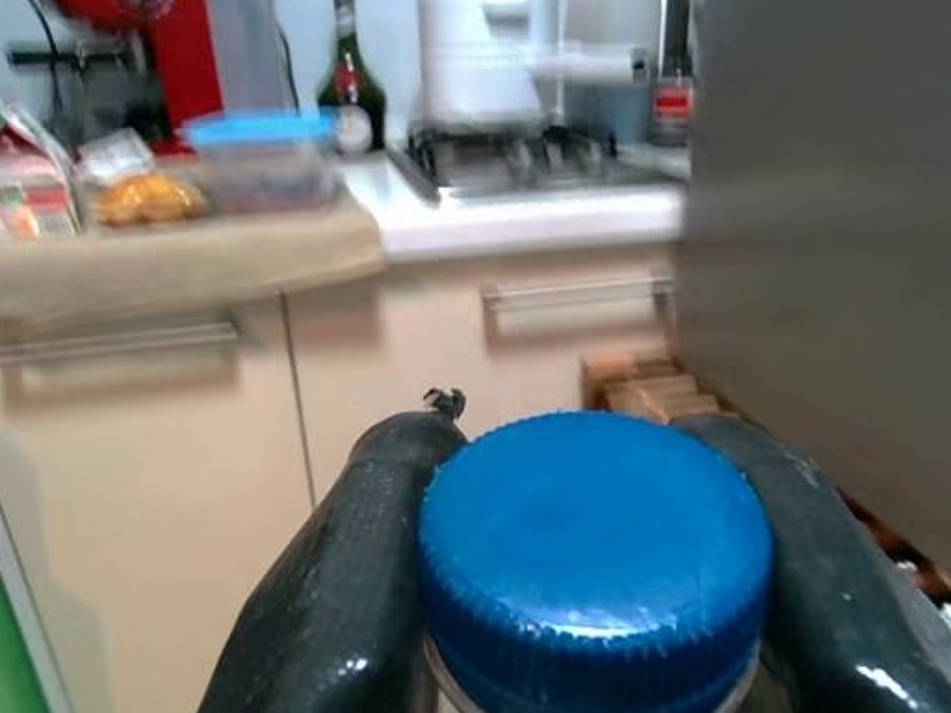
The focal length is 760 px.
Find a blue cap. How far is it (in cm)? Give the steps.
Pixel: (595, 543)
Opposite edges: (422, 581), (768, 581)
Size in the image = 768 − 422 = 346 px
Physical size ≈ 2.9 cm
Depth = focal length × physical size ÷ size in the image = 760 × 2.9 ÷ 346 = 6.4 cm
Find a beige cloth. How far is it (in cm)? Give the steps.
Pixel: (203, 264)
Opposite edges: (170, 228), (181, 310)
Size in the image = √((181 − 170)² + (310 − 228)²) = 83 px
Physical size ≈ 6.9 cm
Depth = focal length × physical size ÷ size in the image = 760 × 6.9 ÷ 83 = 63.2 cm
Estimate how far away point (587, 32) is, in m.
1.024
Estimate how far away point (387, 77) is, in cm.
114.0
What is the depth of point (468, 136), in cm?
98.1
